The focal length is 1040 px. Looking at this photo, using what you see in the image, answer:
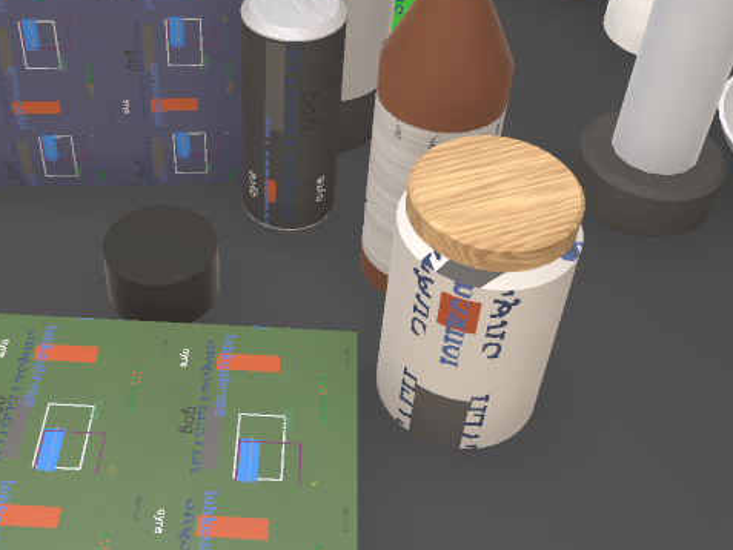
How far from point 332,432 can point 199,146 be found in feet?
0.670

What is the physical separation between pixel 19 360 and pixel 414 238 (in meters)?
0.200

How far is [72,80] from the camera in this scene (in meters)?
0.547

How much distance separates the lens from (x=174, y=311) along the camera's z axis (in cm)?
52.2

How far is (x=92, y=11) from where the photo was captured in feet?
1.700

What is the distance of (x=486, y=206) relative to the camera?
415 millimetres

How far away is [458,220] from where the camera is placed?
16.08 inches

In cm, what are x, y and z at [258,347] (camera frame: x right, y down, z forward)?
(-5.2, 3.5, 50.0)

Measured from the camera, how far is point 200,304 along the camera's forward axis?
1.743 feet

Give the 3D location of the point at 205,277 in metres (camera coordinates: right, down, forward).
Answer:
(-0.081, 0.001, 0.521)

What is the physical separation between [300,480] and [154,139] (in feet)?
0.755

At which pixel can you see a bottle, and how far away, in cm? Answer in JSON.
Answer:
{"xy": [435, 80], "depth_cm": 45.8}

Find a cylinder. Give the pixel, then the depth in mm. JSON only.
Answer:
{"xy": [162, 265], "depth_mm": 516}

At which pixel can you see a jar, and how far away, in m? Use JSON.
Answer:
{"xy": [477, 288], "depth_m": 0.412}

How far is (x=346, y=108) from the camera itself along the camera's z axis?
0.616 metres

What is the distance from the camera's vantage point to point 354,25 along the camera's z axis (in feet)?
1.886

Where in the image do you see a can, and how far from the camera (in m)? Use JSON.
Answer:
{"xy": [291, 102], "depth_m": 0.519}
